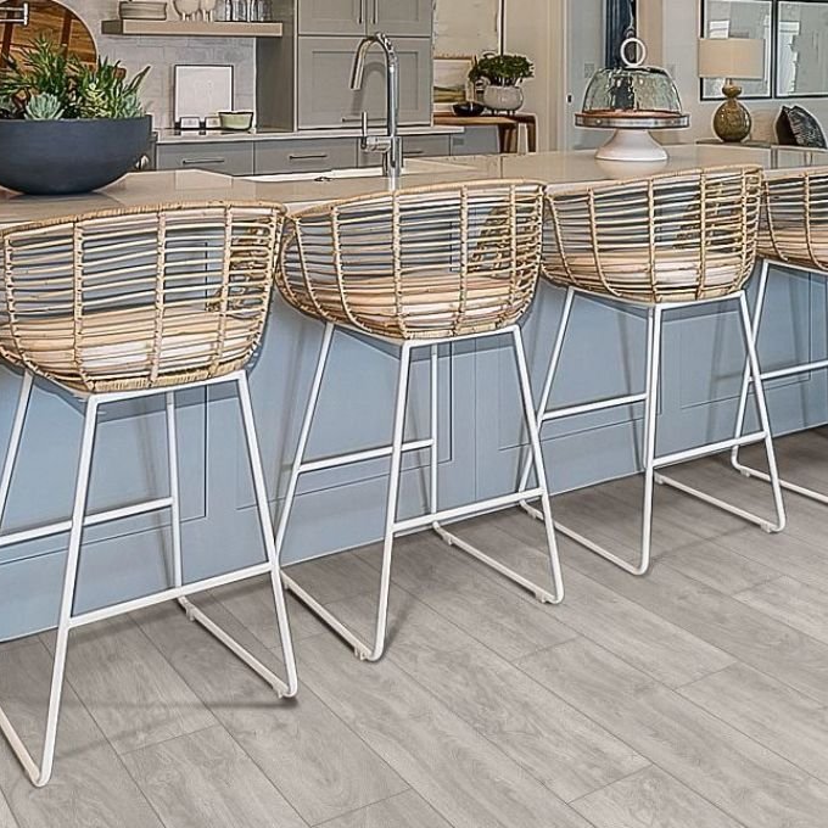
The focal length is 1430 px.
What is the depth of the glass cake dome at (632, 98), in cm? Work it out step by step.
Edge pixels: (634, 34), (634, 162)
Actual size ≈ 32.8 cm
Apparent size = 162 - 34 = 128 px
Distance = focal length · actual size / apparent size = 1430 · 32.8 / 128 = 366.4 cm
